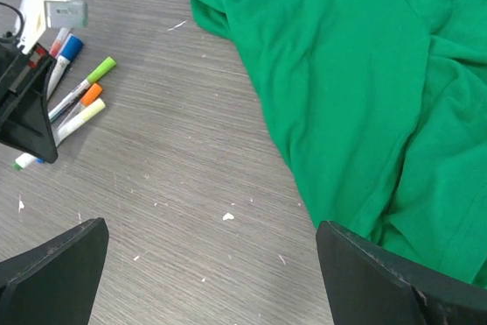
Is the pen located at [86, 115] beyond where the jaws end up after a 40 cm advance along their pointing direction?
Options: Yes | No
No
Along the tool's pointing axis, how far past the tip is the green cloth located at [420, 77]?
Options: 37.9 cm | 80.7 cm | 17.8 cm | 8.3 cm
17.8 cm
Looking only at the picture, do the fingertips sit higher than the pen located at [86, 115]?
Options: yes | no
no
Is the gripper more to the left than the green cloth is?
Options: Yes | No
Yes
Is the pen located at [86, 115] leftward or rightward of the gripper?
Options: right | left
left
